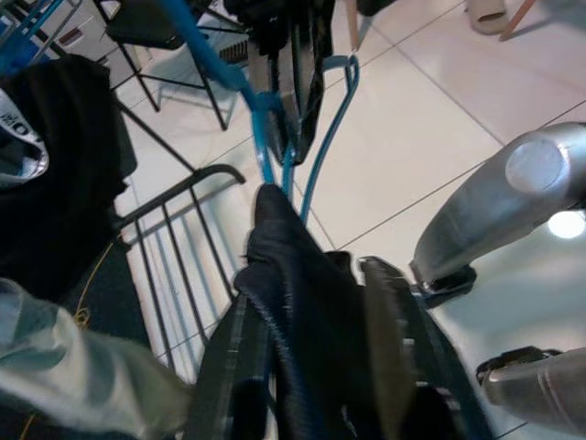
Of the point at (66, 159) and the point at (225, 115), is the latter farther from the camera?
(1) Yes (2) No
1
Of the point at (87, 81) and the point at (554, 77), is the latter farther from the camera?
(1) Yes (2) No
1
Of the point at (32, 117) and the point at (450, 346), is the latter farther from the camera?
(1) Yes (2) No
2
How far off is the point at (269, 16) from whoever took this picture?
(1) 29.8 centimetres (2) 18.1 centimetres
2
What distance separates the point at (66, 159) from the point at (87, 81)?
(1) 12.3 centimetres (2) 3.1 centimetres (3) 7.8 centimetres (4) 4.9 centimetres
1
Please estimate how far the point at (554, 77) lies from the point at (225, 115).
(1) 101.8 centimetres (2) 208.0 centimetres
1
